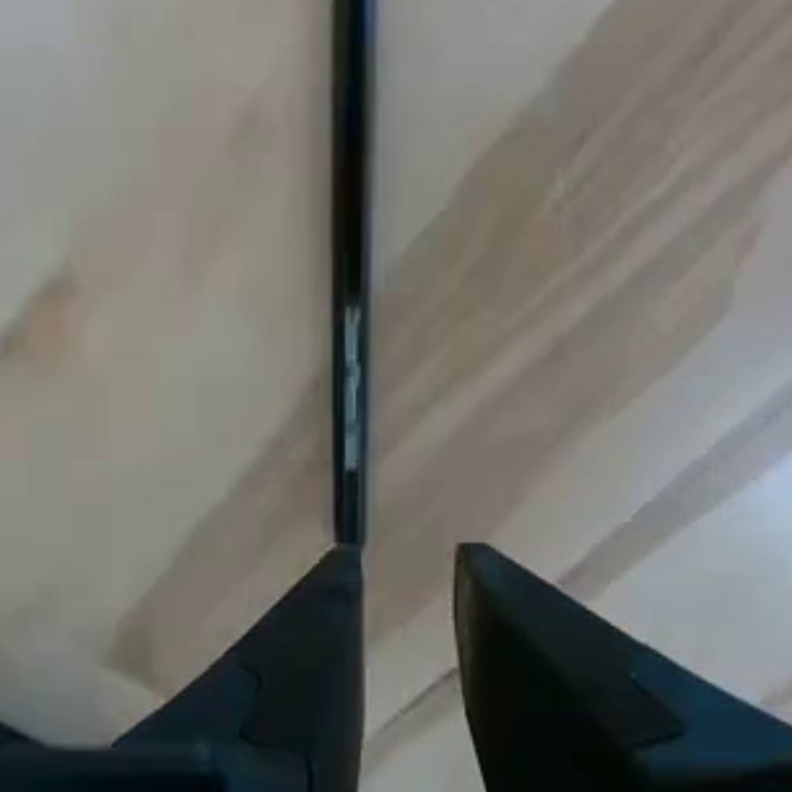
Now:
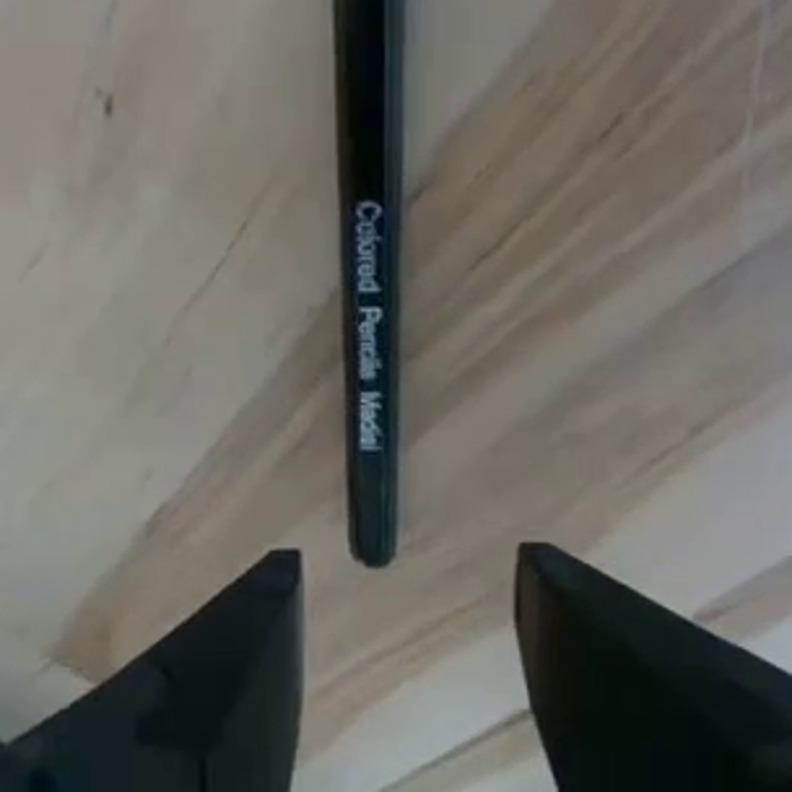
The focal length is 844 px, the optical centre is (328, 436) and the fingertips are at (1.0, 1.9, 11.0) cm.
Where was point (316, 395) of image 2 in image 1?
[311, 436]
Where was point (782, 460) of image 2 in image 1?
[607, 460]
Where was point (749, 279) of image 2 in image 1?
[574, 346]
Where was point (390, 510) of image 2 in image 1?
[362, 510]
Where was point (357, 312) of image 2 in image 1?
[345, 377]
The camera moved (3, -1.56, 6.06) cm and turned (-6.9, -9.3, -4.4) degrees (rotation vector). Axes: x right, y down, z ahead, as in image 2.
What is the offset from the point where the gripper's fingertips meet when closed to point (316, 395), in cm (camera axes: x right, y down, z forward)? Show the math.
Match in image 1: (311, 436)
Lens distortion: small
Without the rotation = (311, 436) rotated by (6.9, 9.3, 4.4) degrees = (453, 337)
Shift in x = 453 − 316 = 137 px
Pixels from centre = 453 − 328 = 125 px
Depth = (focal length × move right − pixels from centre × move ahead) ÷ shift = (844 × 3 − 125 × 6.06) ÷ 137 = (2532 − 757.5) ÷ 137 = 1774.5 ÷ 137 = 13.0 cm
Right of the camera = (x − centre x) × depth ÷ focal length = (316 − 328) × 13.0 ÷ 844 = -0.2 cm
Down from the camera = (y − centre y) × depth ÷ focal length = (395 − 436) × 13.0 ÷ 844 = -0.6 cm
Offset = (right, down, depth) − fingertips = (-0.2, -0.6, 13.0) − (1.0, 1.9, 11.0) = (-1.2, -2.5, 2.0) cm
Would the fingertips close on that exact spot? no
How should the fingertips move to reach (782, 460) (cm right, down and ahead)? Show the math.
Match in image 1: (607, 460)
Lens distortion: small
Without the rotation = (607, 460) rotated by (6.9, 9.3, 4.4) degrees = (771, 385)
Shift in y = 385 − 460 = -75 px
Pixels from centre = 385 − 436 = -51 px
Depth = (focal length × move down − pixels from centre × move ahead) ÷ shift = (844 × (-1.56) − (-51) × 6.06) ÷ (-75) = (-1316.64 − (-309.06)) ÷ (-75) = -1007.58 ÷ (-75) = 13.4 cm
Right of the camera = (x − centre x) × depth ÷ focal length = (782 − 328) × 13.4 ÷ 844 = 7.2 cm
Down from the camera = (y − centre y) × depth ÷ focal length = (460 − 436) × 13.4 ÷ 844 = 0.4 cm
Offset = (right, down, depth) − fingertips = (7.2, 0.4, 13.4) − (1.0, 1.9, 11.0) = (6.2, -1.5, 2.4) cm
Would the fingertips close on that exact spot? no
